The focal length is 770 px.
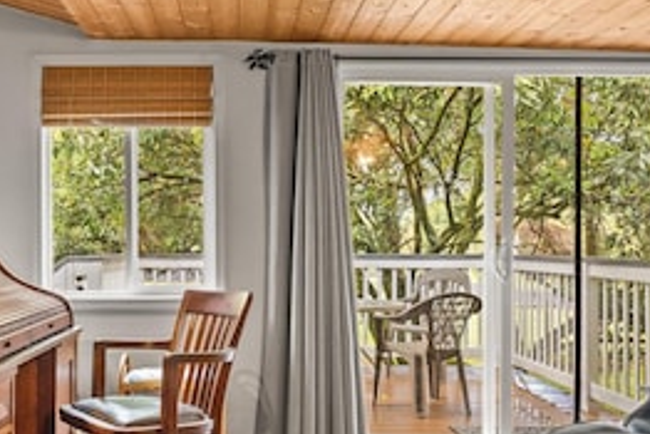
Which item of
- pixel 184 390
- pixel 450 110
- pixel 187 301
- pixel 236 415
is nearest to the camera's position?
pixel 184 390

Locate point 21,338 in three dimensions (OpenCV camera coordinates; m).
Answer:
(-0.98, 0.39, 2.39)

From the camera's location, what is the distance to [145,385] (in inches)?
139

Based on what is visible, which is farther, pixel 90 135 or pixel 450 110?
pixel 450 110

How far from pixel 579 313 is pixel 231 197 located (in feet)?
8.20

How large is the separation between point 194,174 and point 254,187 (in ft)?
1.11

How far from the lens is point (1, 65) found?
3.98 meters

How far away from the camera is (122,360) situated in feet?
12.8

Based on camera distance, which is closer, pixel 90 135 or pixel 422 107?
pixel 90 135

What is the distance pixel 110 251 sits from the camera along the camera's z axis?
4124 millimetres

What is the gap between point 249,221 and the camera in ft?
13.5

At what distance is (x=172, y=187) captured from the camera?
4.14 meters

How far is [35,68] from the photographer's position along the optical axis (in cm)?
401

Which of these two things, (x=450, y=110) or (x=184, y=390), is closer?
(x=184, y=390)

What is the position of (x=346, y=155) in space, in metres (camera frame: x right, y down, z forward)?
(0.10, -0.35, 4.43)

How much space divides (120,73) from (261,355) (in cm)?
169

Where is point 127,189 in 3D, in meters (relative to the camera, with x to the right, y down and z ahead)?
(-1.09, -0.15, 4.13)

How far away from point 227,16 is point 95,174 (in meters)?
1.19

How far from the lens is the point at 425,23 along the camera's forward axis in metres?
3.76

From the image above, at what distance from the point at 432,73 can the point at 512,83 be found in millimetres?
436

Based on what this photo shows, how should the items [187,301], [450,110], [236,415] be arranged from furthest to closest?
[450,110] > [236,415] > [187,301]

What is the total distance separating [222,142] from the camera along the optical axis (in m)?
4.10

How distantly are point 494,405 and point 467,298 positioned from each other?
64 centimetres
